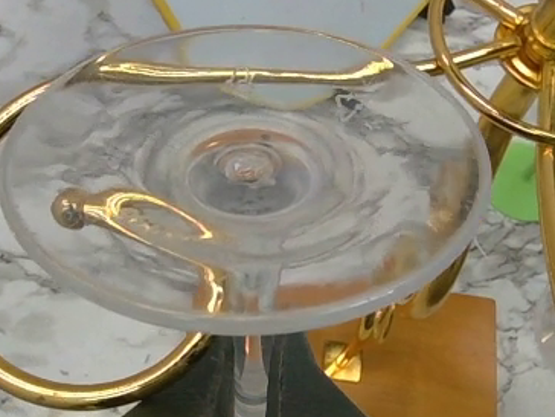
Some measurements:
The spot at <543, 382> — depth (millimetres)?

Approx. 418 millimetres.

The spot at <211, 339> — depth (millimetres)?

Approx. 116 millimetres.

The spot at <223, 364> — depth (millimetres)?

Approx. 108 millimetres.

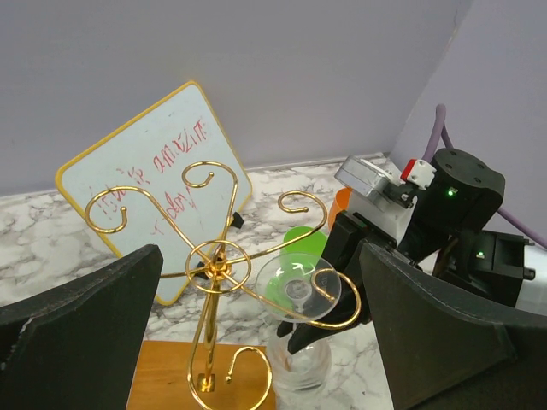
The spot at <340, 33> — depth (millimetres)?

Approx. 707 millimetres.

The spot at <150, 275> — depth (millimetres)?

Approx. 136 millimetres.

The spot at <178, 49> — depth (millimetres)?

Approx. 607 millimetres.

